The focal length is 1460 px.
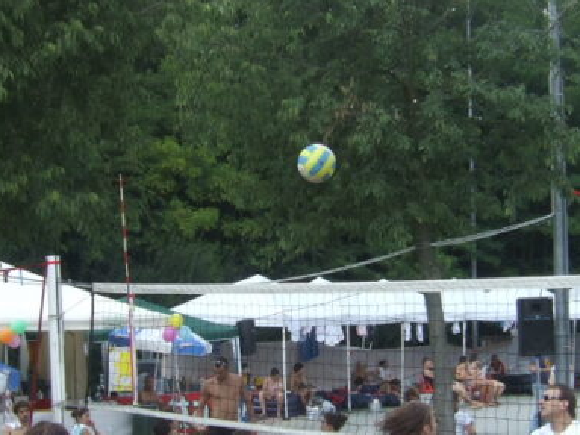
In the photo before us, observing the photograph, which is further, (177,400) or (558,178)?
(558,178)

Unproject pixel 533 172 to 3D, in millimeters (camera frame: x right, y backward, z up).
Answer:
(2370, -14249, 440)

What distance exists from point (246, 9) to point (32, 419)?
428cm

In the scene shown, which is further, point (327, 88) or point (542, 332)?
point (327, 88)

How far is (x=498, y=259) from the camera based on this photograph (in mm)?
37050

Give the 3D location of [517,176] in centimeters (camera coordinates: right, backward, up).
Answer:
(223, -1436, 40)

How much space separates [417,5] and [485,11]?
70 cm

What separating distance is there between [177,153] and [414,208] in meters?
20.2

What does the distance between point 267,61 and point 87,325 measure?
260 inches

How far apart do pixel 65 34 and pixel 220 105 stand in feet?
10.8

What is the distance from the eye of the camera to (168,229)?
33.6m

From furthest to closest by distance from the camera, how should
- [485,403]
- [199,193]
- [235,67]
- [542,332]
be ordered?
[199,193] > [235,67] > [485,403] > [542,332]

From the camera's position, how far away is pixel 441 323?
13.7 meters

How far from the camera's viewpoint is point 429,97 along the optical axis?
13.7m

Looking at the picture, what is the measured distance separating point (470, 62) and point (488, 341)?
61.2 ft

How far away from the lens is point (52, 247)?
13.7m

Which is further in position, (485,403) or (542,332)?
(485,403)

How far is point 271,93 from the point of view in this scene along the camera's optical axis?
546 inches

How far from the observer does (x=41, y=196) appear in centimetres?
1139

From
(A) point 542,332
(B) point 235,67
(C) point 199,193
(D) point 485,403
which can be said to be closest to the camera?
(A) point 542,332

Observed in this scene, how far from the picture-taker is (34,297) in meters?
19.5

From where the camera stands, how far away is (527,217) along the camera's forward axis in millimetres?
36807

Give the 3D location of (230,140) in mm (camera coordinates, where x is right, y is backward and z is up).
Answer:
(-575, -14309, 750)
